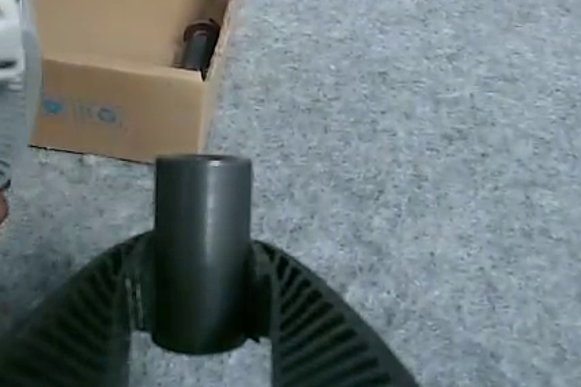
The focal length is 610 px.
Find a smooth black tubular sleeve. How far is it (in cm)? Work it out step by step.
Pixel: (200, 237)
Edges: (200, 353), (203, 156)
Span in pixels = sqrt((203 - 200)**2 + (353 - 156)**2) = 197 px
Actual span ~ 3.7 cm
Distance = focal length * actual span / span in pixels = 610 * 3.7 / 197 = 11.5 cm
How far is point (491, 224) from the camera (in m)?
0.252
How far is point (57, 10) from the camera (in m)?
0.334
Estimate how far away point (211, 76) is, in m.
0.237
